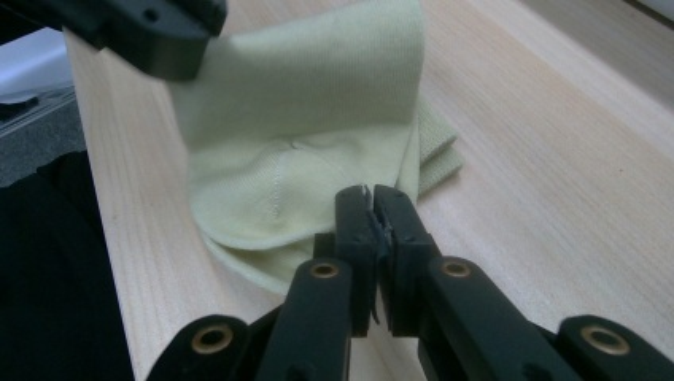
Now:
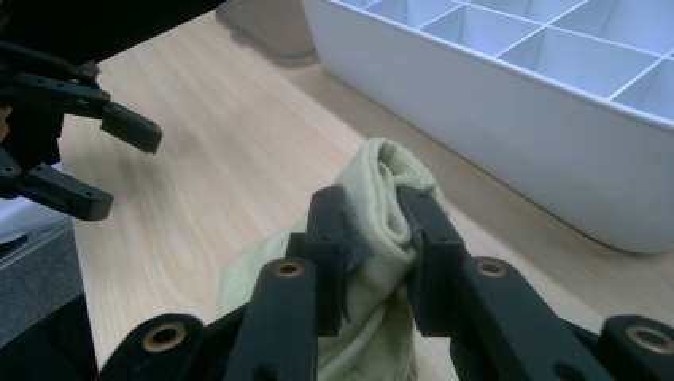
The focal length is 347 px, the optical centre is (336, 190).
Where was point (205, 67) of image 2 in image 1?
out of view
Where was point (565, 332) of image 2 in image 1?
on the gripper
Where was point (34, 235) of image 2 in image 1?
[44, 99]
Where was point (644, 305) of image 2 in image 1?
out of view
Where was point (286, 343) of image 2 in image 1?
on the gripper
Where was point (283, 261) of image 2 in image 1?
on the gripper
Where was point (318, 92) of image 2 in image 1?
out of view
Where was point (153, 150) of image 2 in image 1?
out of view
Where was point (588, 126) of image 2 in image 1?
out of view
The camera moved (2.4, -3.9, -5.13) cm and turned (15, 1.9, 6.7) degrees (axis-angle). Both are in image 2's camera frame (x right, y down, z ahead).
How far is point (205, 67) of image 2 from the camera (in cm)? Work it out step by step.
Same point in image 1: out of view, so can't triangulate
Depth by eye ≈ 37.7 cm
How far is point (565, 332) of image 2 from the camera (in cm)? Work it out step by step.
Same point in image 1: it moves with the camera, so can't triangulate
Depth by eye ≈ 5.0 cm
